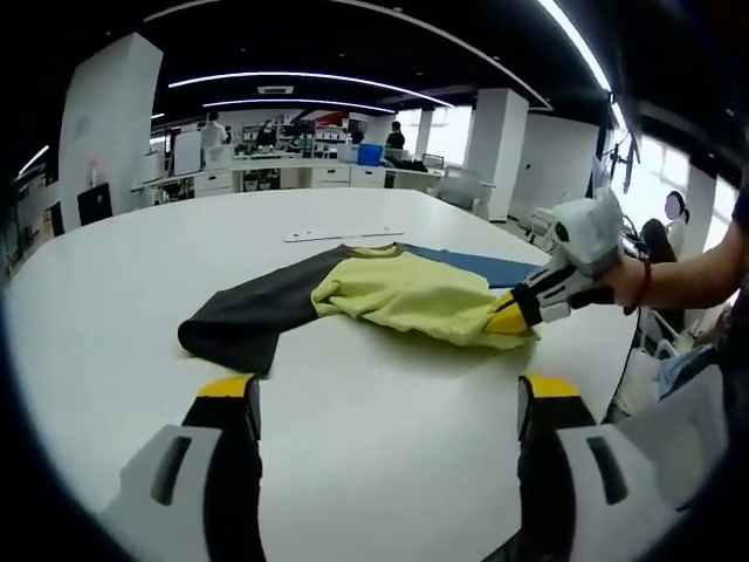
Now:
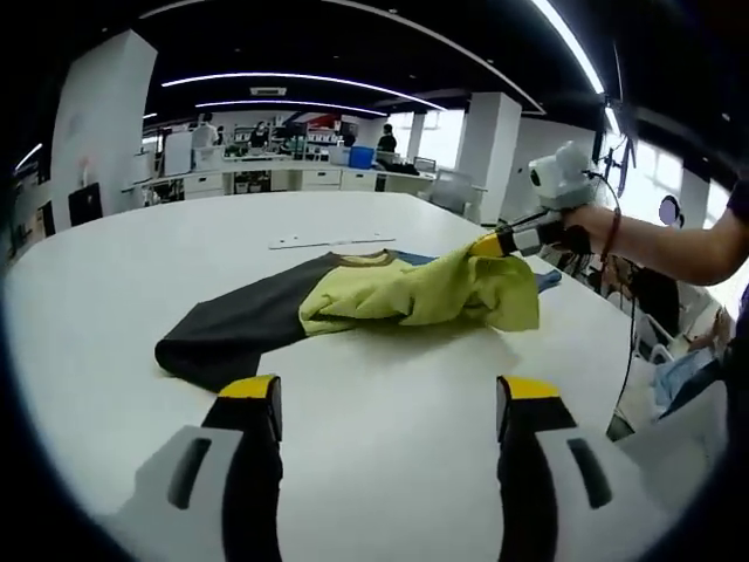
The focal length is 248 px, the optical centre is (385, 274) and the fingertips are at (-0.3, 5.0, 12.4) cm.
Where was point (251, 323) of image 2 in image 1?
[268, 308]
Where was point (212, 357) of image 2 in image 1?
[232, 338]
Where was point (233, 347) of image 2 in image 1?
[252, 328]
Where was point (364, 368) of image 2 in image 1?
[376, 354]
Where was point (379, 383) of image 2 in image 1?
[392, 371]
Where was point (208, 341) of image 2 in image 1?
[229, 322]
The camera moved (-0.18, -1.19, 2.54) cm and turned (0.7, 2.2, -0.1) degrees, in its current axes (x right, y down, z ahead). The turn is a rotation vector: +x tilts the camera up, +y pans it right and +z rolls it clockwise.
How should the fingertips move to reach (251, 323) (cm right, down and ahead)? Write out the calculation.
In image 1: (268, 308)
Lens distortion: too large to triangulate
Estimated depth ≈ 25.6 cm
Right of the camera ≈ -15.9 cm
Down from the camera ≈ 5.8 cm
Offset = (right, down, depth) − fingertips = (-15.9, 5.8, 25.6) − (-0.3, 5.0, 12.4) = (-15.6, 0.8, 13.2) cm
Would the fingertips close on that exact spot? no
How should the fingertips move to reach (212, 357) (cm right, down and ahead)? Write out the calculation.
In image 1: (232, 338)
Lens distortion: too large to triangulate
Estimated depth ≈ 19.4 cm
Right of the camera ≈ -17.6 cm
Down from the camera ≈ 8.4 cm
Offset = (right, down, depth) − fingertips = (-17.6, 8.4, 19.4) − (-0.3, 5.0, 12.4) = (-17.3, 3.4, 7.0) cm
Would the fingertips close on that exact spot? no
